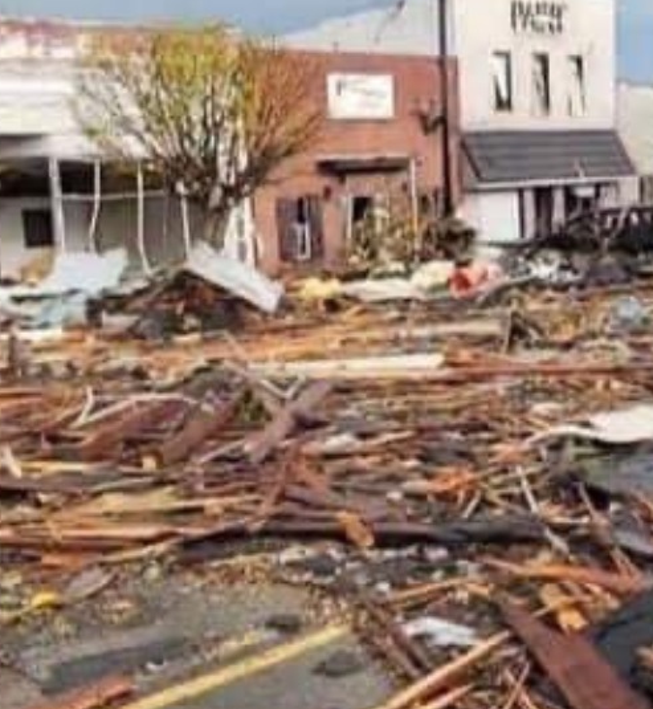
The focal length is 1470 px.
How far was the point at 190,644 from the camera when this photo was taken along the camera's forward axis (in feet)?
23.4

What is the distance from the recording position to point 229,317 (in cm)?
2367

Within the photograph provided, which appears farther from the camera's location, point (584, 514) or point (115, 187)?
point (115, 187)

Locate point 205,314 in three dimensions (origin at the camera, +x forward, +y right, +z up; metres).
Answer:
(23.69, -1.94, 0.64)

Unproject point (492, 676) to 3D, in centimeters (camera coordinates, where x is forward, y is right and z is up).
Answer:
(628, 70, -137)

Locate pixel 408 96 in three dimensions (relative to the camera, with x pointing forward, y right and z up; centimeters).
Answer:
(4080, 228, 716)

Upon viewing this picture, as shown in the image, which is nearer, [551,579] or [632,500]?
[551,579]

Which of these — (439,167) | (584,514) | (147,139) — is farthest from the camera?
(439,167)

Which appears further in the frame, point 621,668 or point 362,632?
point 362,632

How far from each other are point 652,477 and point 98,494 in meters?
3.78

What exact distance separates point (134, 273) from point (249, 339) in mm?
7822

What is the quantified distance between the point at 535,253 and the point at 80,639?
88.2ft

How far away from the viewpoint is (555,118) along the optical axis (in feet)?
154

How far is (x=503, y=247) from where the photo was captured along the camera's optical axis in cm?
3515

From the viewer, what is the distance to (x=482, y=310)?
24.8 m

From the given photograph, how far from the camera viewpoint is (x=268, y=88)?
3191 centimetres

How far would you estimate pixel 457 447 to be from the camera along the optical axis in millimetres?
11448

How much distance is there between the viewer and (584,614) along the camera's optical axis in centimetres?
693

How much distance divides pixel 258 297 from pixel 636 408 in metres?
12.0

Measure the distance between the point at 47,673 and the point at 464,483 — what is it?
13.1ft

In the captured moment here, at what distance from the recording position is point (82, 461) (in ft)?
37.7

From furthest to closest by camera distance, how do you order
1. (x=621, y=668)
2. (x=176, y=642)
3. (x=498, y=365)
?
(x=498, y=365) → (x=176, y=642) → (x=621, y=668)

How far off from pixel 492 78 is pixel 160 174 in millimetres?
15710
